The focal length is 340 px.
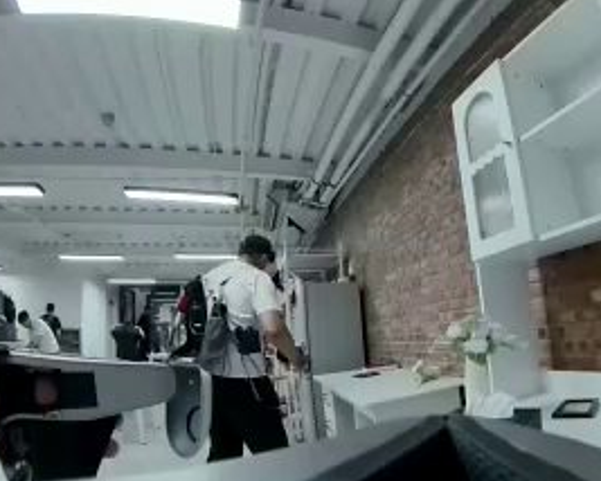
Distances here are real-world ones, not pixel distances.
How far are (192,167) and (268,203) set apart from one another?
1.227 meters

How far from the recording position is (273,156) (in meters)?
3.655

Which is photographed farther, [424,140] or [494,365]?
[424,140]

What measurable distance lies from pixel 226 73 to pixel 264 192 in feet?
6.742

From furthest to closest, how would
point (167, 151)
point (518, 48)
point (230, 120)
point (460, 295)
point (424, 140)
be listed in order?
point (167, 151)
point (230, 120)
point (424, 140)
point (460, 295)
point (518, 48)

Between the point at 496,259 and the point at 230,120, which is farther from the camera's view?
the point at 230,120

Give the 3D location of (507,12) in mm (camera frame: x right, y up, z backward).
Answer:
(876, 1130, -1239)

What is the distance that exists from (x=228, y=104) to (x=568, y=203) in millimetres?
2673

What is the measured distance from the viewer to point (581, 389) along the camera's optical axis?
2.432 feet

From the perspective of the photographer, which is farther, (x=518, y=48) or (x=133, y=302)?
(x=133, y=302)

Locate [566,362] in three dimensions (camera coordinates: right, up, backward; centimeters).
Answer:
(88.2, -44.5, -88.6)

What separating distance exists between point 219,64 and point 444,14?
5.274 feet

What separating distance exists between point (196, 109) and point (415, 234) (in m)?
2.105

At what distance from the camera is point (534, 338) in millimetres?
972

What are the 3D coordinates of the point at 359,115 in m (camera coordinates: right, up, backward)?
(0.397, 0.946, -2.509)

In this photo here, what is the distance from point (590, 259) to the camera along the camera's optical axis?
0.809 metres

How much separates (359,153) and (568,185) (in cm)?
208.2

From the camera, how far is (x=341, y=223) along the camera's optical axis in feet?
12.775

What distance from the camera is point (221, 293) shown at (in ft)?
5.420

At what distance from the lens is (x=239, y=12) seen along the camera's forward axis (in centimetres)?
154.1

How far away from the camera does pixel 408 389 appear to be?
150.0 cm

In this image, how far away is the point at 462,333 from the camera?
0.802 meters

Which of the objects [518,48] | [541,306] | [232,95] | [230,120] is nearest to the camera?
[518,48]
